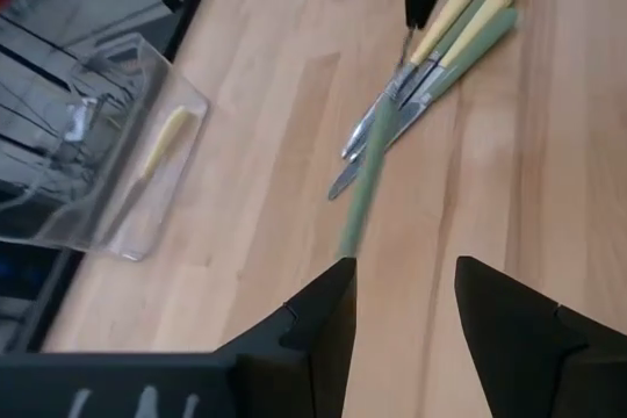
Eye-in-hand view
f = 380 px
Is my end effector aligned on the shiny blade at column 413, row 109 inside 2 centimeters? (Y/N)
N
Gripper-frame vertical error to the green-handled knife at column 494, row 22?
up: 9.8 centimeters
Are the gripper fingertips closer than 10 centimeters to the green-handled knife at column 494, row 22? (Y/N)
N
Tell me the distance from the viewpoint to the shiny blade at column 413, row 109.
32.7 centimeters
